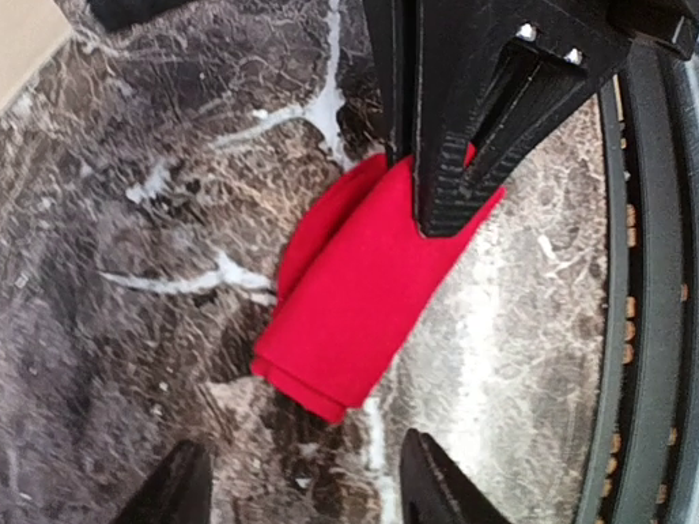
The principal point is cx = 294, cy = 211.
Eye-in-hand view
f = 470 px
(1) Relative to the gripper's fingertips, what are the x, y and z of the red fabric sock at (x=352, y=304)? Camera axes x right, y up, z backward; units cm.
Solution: (1.3, 2.8, -2.9)
